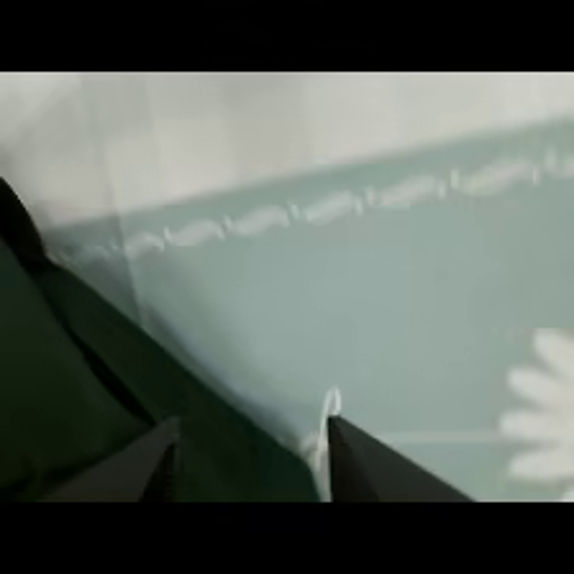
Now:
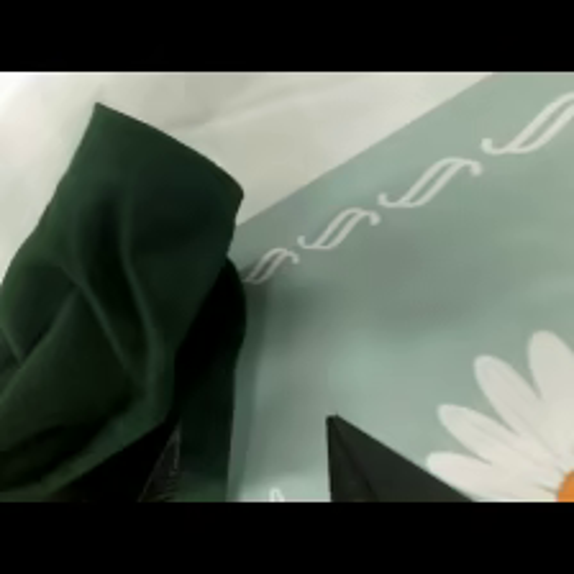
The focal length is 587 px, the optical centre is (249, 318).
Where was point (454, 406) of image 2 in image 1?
[551, 330]
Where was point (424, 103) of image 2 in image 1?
out of view
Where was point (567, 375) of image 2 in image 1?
out of view
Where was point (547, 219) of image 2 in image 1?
out of view
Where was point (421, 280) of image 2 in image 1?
[561, 217]
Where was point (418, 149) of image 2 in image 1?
out of view
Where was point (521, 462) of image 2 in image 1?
out of view
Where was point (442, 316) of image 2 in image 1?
[569, 251]
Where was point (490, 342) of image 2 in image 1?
out of view
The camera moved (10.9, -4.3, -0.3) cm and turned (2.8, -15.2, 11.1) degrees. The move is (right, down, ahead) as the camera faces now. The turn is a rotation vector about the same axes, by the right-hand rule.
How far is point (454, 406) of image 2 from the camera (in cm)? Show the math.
In image 1: (551, 330)
Lens distortion: small
With the camera's turn undone = (551, 330) rotated by (-2.8, 15.2, -11.1) degrees = (783, 277)
Parallax in x = 783 - 454 = 329 px
Pixels from centre = 783 - 249 = 534 px
Depth = (focal length * move right - pixels from centre * move ahead) / parallax = (587 * 10.9 - 534 * (-0.3)) / 329 = (6398.3 - (-160.2)) / 329 = 6558.5 / 329 = 19.9 cm
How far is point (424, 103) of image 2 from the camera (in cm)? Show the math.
In image 1: out of view, so can't triangulate
Estimated depth: about 17.5 cm
